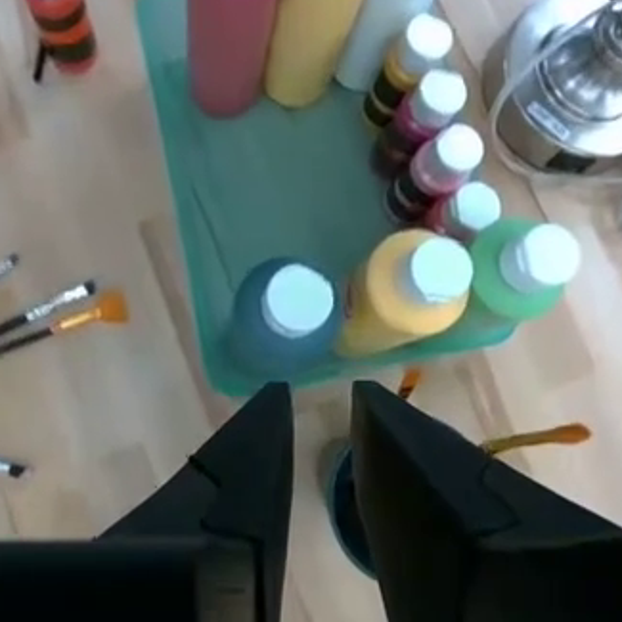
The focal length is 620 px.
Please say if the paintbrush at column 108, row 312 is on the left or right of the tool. left
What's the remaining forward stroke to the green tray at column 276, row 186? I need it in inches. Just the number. 13.2
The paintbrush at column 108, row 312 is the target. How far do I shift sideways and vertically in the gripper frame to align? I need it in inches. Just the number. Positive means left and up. [+4.7, -3.5]
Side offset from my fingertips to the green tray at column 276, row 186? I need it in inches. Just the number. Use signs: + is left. +0.4
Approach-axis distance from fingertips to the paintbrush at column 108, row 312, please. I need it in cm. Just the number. 27.7
